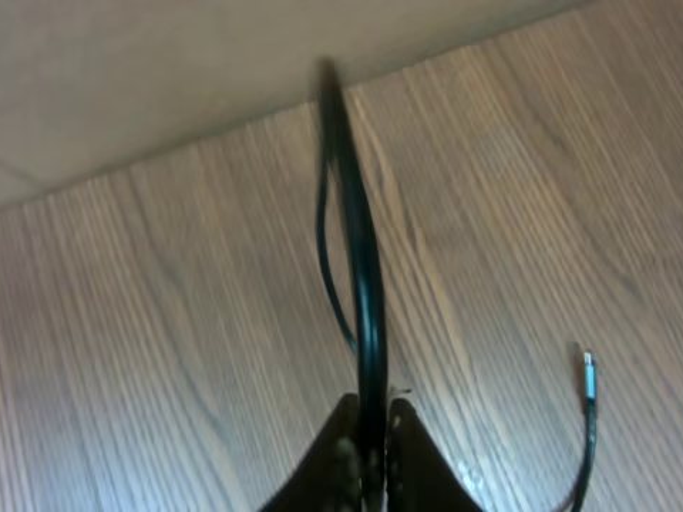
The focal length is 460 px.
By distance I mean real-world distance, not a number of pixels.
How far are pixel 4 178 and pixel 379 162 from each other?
0.245 meters

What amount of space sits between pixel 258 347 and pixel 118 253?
4.64 inches

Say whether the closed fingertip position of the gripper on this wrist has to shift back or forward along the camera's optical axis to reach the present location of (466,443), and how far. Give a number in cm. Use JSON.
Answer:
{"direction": "forward", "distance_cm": 19.0}

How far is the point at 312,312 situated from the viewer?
0.310 meters

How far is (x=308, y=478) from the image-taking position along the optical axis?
62mm

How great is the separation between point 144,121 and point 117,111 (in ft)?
0.065

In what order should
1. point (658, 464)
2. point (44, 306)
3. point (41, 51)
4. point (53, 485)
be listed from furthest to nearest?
point (44, 306), point (53, 485), point (658, 464), point (41, 51)

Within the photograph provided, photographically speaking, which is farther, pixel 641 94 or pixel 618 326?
pixel 641 94

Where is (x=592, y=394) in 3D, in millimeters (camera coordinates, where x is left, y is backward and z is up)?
(-162, -283, -90)

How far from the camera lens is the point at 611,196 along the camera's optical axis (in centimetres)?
30.8

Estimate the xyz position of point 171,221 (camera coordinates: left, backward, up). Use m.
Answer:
(0.117, -0.332, 0.024)

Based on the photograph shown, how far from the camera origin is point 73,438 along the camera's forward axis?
307 millimetres

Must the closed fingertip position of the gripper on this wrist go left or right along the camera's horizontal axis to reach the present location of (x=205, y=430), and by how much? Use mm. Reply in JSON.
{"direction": "left", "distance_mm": 93}

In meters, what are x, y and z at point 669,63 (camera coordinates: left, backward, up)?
(-0.247, -0.325, 0.145)

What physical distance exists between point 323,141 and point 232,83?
0.071 meters

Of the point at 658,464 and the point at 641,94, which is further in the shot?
the point at 641,94

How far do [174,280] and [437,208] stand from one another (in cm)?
18.6

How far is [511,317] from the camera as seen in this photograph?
298 millimetres

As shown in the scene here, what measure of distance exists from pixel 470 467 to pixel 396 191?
187 mm

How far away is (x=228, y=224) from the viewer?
328mm

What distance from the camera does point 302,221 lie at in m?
0.323

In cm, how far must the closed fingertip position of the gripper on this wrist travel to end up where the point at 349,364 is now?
20.9

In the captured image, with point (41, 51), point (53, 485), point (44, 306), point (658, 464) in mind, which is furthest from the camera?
point (44, 306)

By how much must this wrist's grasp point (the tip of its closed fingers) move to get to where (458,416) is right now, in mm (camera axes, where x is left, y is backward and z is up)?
(-68, -193, -68)

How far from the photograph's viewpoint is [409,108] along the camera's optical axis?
13.19 inches

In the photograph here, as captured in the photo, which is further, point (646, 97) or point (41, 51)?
point (646, 97)

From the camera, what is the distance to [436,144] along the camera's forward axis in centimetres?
32.7
